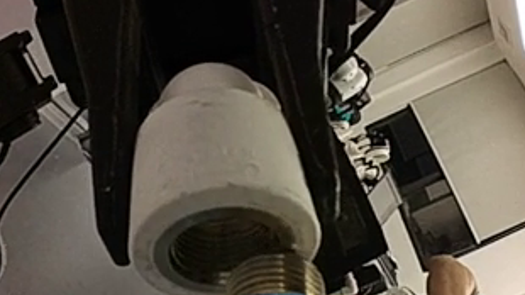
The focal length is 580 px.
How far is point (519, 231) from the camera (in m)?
4.81
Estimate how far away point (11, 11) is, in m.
0.61
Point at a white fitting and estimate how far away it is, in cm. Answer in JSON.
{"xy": [221, 192], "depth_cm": 10.1}
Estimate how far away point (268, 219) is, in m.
0.11
